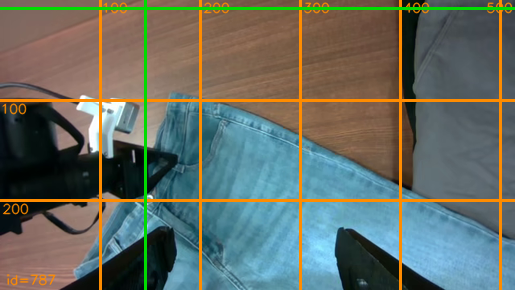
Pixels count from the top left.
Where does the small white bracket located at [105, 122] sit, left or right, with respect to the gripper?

Left

